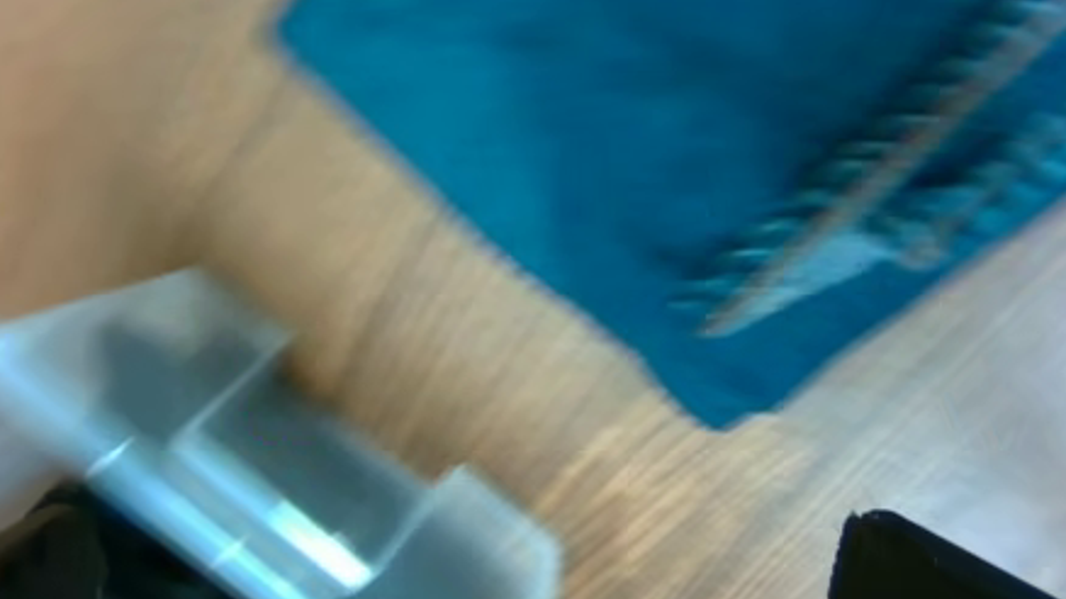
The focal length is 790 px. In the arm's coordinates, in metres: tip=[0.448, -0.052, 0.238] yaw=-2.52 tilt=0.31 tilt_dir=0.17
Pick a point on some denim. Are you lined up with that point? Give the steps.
Denim: pixel (621, 10)
Spot straight below the gripper: (621, 218)
Error right in the picture: about -0.004 m
Error up in the picture: about 0.065 m
Picture right, in the arm's axes = (cos(yaw), sin(yaw)) = (cos(-2.52), sin(-2.52)) = (-0.813, -0.582)
Picture up, in the arm's axes = (-sin(yaw), cos(yaw)) = (0.582, -0.813)
Move = error right * picture right + error up * picture up = -0.004 * (-0.813, -0.582) + 0.065 * (0.582, -0.813) = (0.041, -0.051) m
New position = tip + move = (0.448, -0.052) + (0.041, -0.051) = (0.489, -0.103) m
Length of the move = sqrt(0.041^2 + (-0.051)^2) = 0.065 m
Lined up (within 0.02 m)? 0.065 >= 0.02, so no
